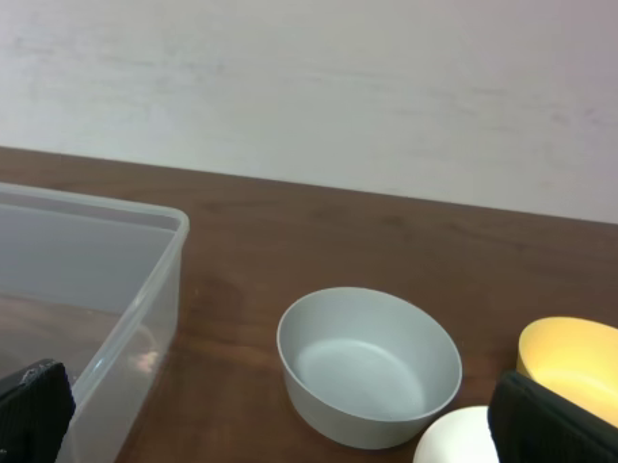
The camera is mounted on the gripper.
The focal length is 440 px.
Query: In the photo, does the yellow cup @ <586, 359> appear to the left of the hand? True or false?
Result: false
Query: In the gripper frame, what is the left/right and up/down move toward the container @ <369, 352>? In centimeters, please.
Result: right: 7.3 centimeters, then down: 15.0 centimeters
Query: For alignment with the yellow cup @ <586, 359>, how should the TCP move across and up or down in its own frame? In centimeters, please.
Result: right: 23.5 centimeters, then down: 14.7 centimeters
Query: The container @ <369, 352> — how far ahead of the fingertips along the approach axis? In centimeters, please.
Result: 20.6 centimeters
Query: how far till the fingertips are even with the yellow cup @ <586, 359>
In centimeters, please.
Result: 19.3 centimeters
